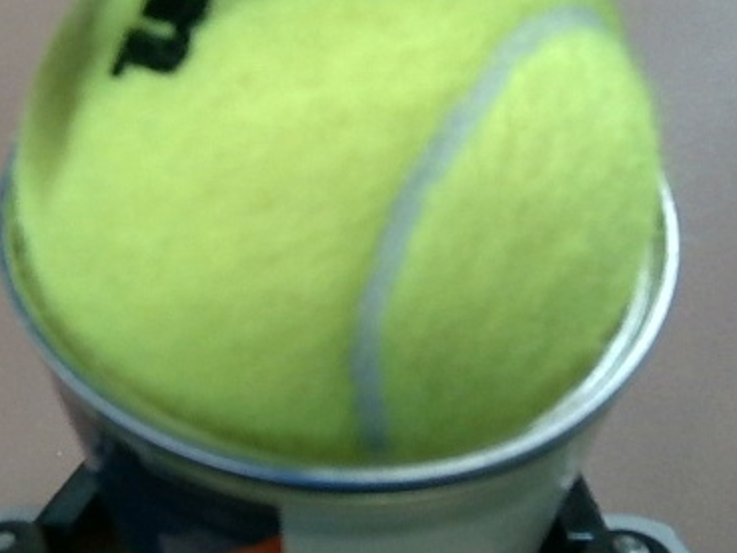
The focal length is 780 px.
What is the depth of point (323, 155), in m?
0.064
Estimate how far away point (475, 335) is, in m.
0.069
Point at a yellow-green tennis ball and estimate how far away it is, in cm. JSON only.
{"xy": [333, 207], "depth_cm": 6.4}
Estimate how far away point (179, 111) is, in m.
0.064
